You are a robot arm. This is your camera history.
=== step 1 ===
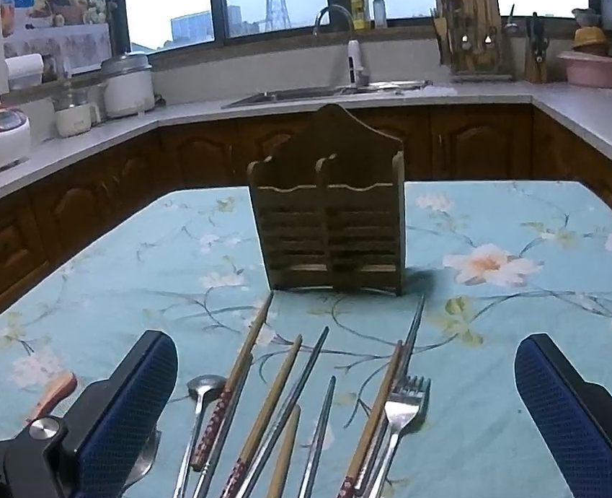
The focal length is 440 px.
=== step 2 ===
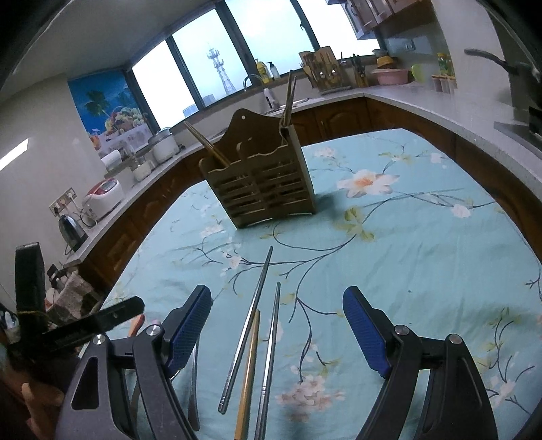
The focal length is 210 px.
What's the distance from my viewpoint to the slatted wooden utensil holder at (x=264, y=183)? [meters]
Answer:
0.3 m, roughly.
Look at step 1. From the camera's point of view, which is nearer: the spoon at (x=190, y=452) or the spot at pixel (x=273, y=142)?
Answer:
Looks like the spoon at (x=190, y=452).
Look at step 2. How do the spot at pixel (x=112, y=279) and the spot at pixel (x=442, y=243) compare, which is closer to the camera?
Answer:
I'd say the spot at pixel (x=442, y=243).
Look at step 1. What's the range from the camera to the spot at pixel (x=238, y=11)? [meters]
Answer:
Around 2.1 m.
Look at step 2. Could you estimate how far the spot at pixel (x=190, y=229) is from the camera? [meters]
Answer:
About 0.4 m from the camera.
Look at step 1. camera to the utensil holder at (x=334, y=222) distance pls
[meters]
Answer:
That's 0.4 m.
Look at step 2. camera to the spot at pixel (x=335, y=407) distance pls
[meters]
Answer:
Maybe 0.1 m.
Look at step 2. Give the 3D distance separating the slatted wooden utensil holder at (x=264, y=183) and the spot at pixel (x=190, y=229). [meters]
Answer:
Close to 0.2 m.
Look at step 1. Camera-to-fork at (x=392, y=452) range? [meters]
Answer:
It's roughly 0.3 m from the lens.
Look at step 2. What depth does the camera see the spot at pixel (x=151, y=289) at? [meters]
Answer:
Somewhere near 0.3 m.
